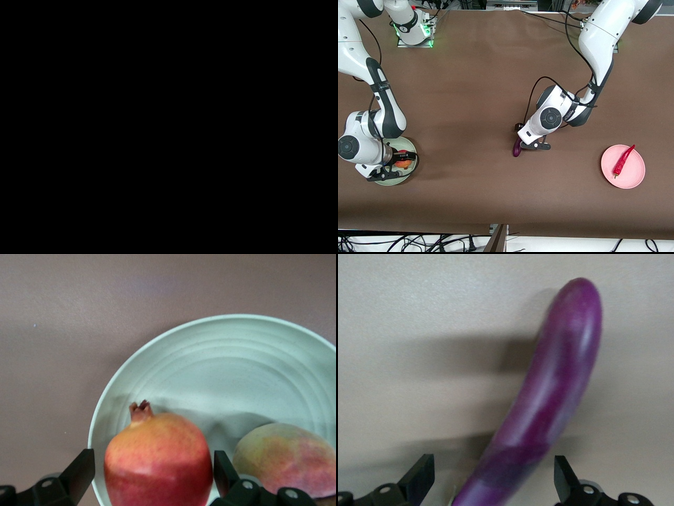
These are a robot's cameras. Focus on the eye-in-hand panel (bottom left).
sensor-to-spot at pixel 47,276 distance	16.3 centimeters.
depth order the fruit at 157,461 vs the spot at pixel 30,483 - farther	The spot at pixel 30,483.
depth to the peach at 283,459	12.1 centimeters.
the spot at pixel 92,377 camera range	17.7 centimeters.
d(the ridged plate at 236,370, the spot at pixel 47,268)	17.3 centimeters.
